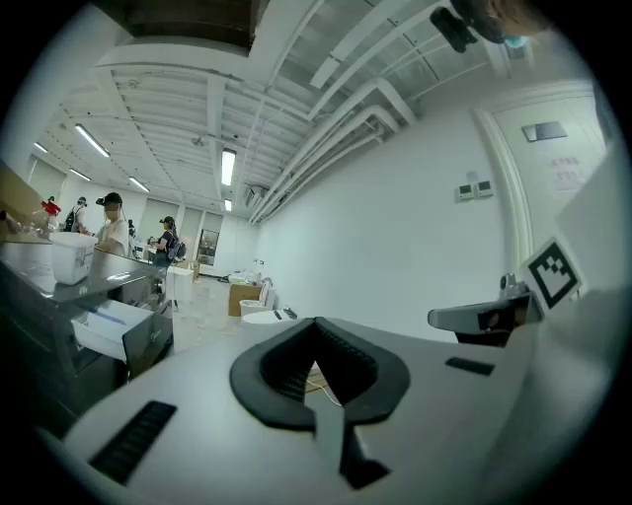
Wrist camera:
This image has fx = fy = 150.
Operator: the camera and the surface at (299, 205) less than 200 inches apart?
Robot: yes
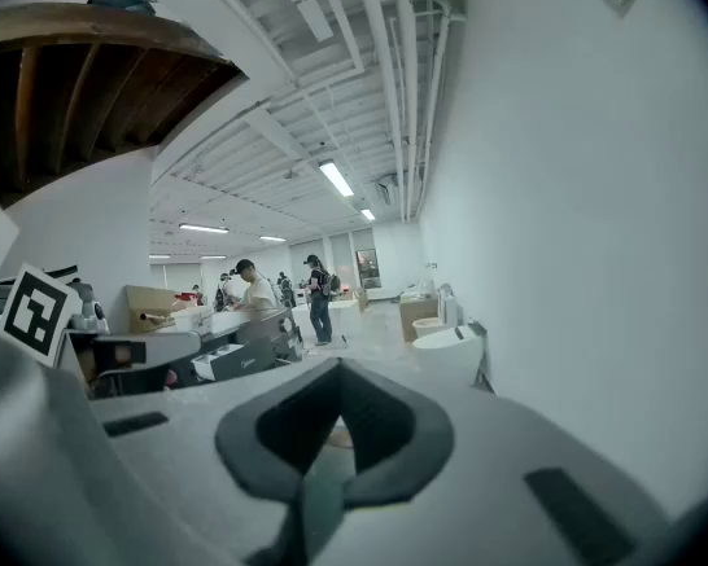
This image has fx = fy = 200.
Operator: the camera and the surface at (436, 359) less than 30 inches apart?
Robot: no
